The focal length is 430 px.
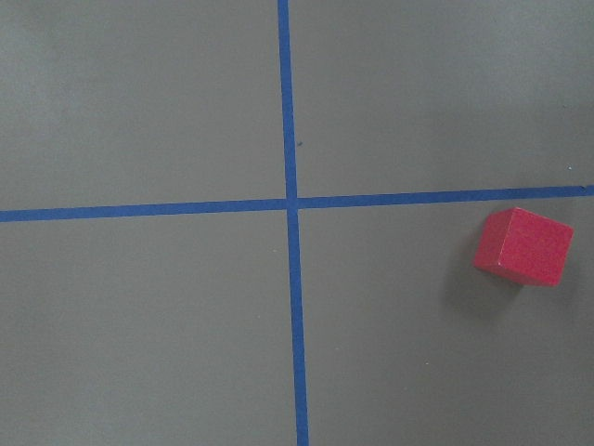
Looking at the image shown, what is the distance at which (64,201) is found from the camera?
387mm

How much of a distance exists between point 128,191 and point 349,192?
7.84 inches

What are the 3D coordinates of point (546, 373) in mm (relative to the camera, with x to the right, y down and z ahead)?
(219, 131, 377)

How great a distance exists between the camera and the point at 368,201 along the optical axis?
389 millimetres

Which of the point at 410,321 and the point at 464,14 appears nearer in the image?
the point at 410,321

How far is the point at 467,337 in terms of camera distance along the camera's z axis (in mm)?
379

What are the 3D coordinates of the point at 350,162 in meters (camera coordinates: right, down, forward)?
(0.048, -0.057, 0.392)

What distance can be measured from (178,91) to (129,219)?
12.6 cm

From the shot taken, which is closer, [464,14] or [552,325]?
[552,325]

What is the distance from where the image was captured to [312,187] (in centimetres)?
39.0

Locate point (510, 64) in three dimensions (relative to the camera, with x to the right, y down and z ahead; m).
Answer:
(0.199, -0.150, 0.402)

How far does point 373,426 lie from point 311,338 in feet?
0.302

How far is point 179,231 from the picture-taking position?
385mm

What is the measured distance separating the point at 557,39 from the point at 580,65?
33mm

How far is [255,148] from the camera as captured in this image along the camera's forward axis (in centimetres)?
39.3

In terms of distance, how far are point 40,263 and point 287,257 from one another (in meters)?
0.219

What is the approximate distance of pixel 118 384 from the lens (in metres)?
0.373

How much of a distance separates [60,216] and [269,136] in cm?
20.1

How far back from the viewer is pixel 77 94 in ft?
1.298

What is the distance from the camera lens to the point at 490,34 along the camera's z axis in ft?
1.326
